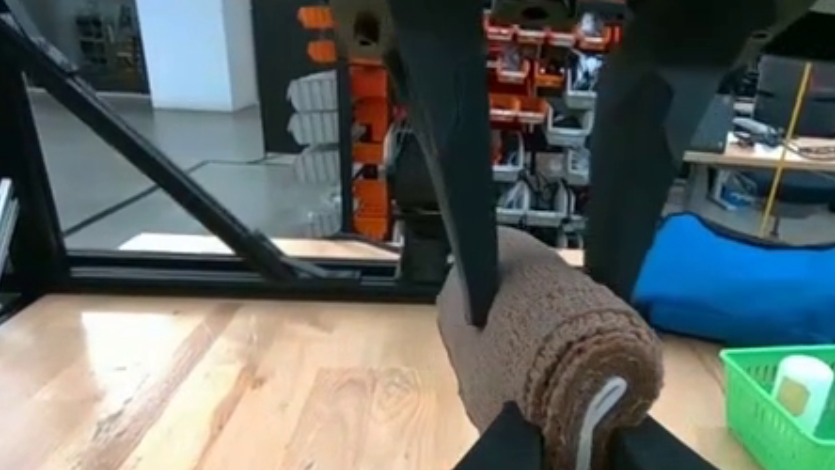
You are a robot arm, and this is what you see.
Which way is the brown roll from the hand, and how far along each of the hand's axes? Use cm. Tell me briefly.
Roughly 0.1 cm left, 1.7 cm up and 0.8 cm back.

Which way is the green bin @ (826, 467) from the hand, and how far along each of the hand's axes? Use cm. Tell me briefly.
Roughly 17.5 cm right, 14.8 cm down and 20.3 cm forward.

